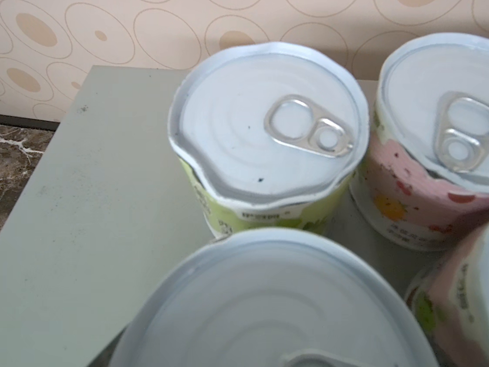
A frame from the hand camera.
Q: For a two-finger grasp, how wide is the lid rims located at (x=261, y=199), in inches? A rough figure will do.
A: Roughly 3 inches
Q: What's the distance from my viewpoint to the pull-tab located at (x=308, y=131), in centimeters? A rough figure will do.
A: Roughly 10 centimeters
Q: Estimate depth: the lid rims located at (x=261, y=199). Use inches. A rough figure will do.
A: Roughly 4 inches
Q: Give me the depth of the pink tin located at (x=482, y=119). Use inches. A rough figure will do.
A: Roughly 4 inches
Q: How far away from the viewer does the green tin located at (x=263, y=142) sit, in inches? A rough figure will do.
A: Roughly 4 inches
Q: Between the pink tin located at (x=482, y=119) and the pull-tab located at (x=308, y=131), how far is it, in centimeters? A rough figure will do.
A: Roughly 7 centimeters
